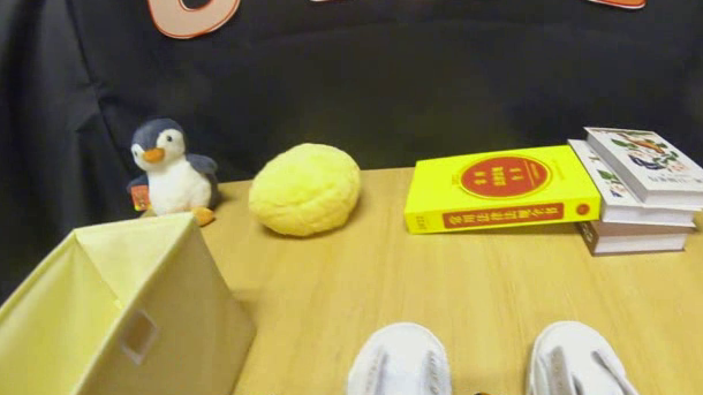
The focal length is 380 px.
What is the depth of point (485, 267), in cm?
46.1
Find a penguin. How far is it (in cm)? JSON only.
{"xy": [172, 168], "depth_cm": 58.2}
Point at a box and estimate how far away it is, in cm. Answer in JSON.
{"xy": [112, 344], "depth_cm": 19.6}
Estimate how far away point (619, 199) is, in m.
0.426
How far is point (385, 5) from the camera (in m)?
0.574
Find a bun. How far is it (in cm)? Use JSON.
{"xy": [304, 188], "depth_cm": 51.0}
